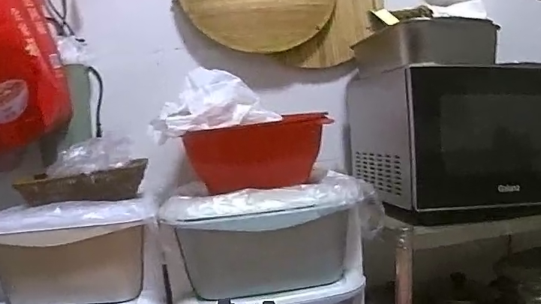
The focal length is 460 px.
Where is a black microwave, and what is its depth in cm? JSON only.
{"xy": [438, 137], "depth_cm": 74.9}
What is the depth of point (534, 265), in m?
0.920
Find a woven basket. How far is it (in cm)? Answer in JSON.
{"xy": [105, 185], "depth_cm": 78.7}
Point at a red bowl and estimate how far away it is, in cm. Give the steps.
Position in the image: (263, 154)
Edge pixels: (193, 166), (320, 145)
Size in the image = sqrt((320 - 193)^2 + (166 - 145)^2) = 129 px
True size: about 23.4 cm
Distance from the camera = focal length * true size / size in the image = 460 * 23.4 / 129 = 83.4 cm
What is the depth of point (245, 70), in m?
1.060
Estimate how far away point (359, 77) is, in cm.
100.9
